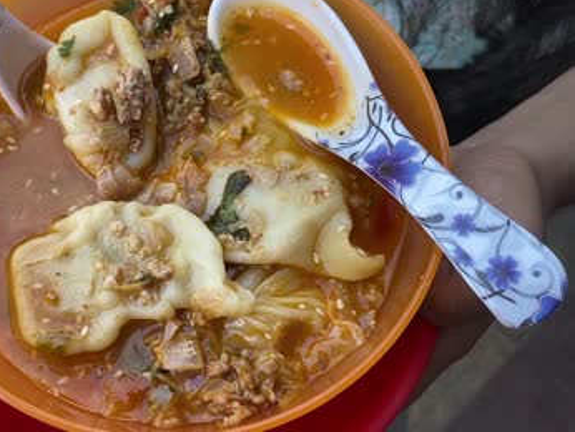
Judging from the image, the spoon handle located at (457, 220) is about 7.3 cm long.
As the crow flies, the spoon handle located at (457, 220) to the green herb garnish located at (226, 208) is 7.0 cm.
The estimated depth of the spoon handle located at (457, 220) from the camera is 36.7 cm.
